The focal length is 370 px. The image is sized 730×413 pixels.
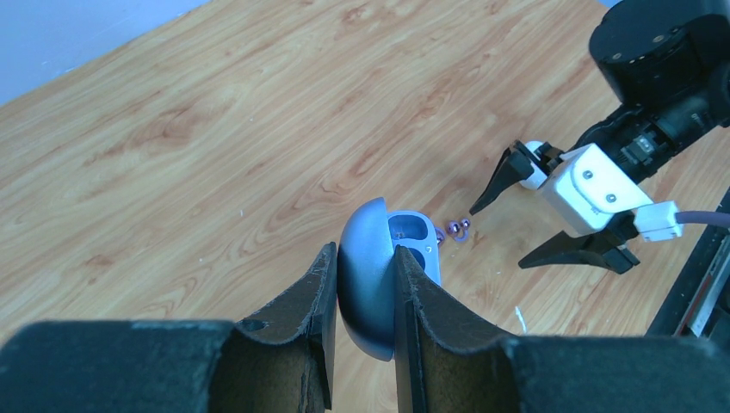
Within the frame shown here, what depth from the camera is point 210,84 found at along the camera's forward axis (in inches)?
18.67

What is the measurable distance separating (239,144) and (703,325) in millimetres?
577

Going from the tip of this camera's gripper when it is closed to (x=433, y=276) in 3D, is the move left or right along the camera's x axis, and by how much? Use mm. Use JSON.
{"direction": "right", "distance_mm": 27}

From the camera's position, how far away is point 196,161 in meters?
0.430

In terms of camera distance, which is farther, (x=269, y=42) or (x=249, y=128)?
(x=269, y=42)

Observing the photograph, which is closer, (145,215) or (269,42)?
(145,215)

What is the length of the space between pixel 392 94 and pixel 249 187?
8.88 inches

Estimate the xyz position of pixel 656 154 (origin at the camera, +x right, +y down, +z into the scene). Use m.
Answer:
(0.213, -0.041, 0.275)

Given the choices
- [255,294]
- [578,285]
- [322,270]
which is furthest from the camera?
[578,285]

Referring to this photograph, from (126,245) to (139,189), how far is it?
0.213 feet

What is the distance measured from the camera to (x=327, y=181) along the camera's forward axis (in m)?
0.438

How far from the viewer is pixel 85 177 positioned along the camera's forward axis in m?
0.407

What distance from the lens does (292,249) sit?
40.1cm

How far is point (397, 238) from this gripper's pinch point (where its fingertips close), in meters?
0.019

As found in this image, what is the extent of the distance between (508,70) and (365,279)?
51.5 centimetres

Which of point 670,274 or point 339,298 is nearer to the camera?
point 339,298

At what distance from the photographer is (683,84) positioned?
244 mm

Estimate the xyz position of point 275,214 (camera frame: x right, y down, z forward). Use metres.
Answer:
(-0.107, 0.005, 0.415)

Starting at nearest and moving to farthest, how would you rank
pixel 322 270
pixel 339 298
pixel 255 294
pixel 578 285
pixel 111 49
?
pixel 322 270 → pixel 339 298 → pixel 255 294 → pixel 578 285 → pixel 111 49

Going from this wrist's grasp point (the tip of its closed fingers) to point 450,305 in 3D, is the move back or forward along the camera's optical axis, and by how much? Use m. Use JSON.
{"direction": "back", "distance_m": 0.061}

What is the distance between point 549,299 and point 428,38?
0.399 metres

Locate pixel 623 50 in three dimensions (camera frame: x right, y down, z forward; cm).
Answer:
(16.2, -10.3, 23.6)

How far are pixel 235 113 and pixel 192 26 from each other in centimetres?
16.2

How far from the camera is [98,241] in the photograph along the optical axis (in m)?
0.381

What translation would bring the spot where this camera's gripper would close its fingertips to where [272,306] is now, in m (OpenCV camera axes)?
(-0.022, 0.005, -0.062)

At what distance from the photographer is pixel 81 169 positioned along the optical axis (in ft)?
1.345

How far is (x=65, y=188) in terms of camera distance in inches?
15.73
